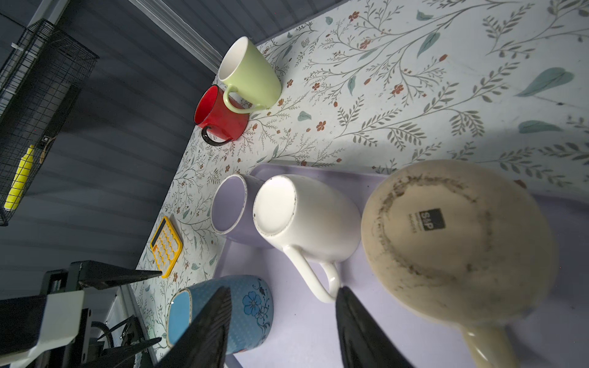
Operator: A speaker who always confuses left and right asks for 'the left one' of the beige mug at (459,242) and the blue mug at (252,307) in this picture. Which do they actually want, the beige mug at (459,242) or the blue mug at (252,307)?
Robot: the beige mug
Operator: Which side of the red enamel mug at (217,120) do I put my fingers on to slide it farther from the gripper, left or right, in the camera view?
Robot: right
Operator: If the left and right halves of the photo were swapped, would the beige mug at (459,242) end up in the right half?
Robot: no
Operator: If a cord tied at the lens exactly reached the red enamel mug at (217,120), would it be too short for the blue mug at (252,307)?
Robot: no
